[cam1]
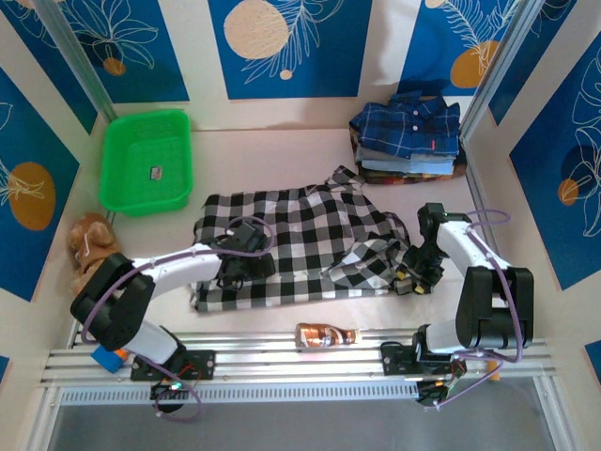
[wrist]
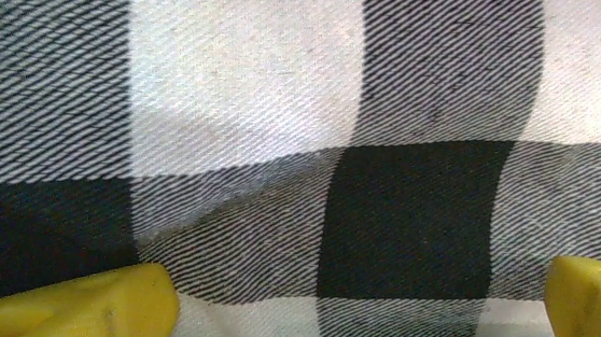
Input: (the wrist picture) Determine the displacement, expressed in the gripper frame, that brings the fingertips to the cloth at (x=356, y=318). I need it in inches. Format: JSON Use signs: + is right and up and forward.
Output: {"right_in": 0.0, "up_in": -0.4, "forward_in": -0.1}
